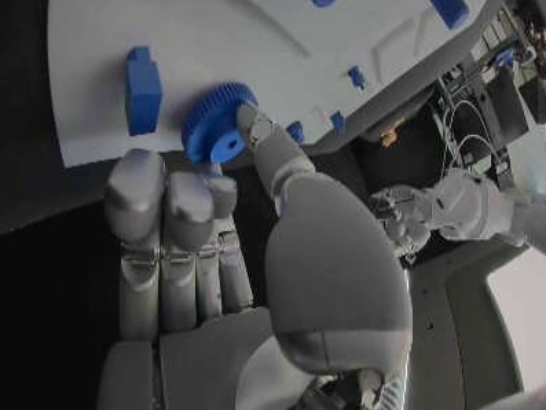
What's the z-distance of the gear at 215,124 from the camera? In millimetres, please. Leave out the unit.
127
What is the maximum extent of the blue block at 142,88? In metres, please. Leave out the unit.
0.031
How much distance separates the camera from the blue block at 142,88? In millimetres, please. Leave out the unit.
55
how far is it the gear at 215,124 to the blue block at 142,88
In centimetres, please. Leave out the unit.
7.4
